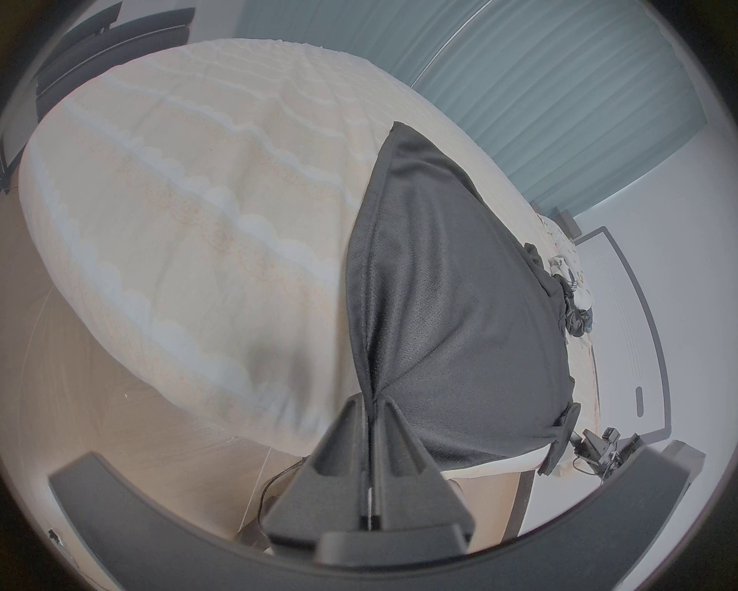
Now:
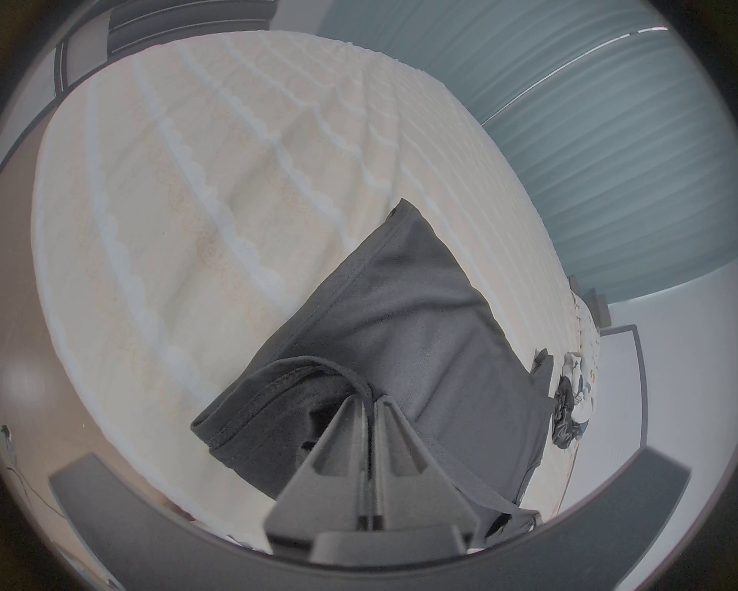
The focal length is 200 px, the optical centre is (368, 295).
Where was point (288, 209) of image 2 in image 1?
[305, 135]
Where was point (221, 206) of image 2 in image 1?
[256, 133]
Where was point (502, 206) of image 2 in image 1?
[451, 142]
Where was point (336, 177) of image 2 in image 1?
[328, 119]
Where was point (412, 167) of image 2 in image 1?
[374, 115]
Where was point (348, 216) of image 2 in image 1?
[348, 139]
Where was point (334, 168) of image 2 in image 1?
[324, 114]
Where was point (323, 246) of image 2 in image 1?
[340, 154]
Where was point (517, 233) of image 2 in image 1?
[471, 162]
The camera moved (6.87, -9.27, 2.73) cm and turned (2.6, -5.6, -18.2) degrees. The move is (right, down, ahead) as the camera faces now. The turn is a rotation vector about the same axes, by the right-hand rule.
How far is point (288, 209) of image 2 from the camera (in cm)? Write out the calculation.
Match in image 1: (305, 135)
Lens distortion: too large to triangulate
Estimated depth ≈ 14.4 cm
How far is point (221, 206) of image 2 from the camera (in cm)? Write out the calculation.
Match in image 1: (256, 133)
Lens distortion: too large to triangulate
Estimated depth ≈ 11.6 cm
